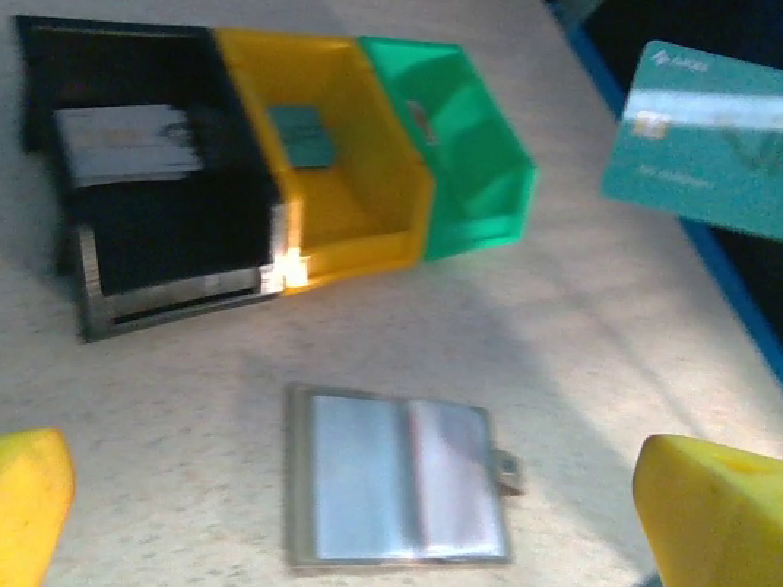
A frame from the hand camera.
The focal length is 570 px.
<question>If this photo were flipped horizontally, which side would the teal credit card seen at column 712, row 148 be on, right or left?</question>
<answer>Left.</answer>
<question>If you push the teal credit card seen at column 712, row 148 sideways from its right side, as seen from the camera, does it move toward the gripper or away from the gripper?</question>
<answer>Toward the gripper.</answer>
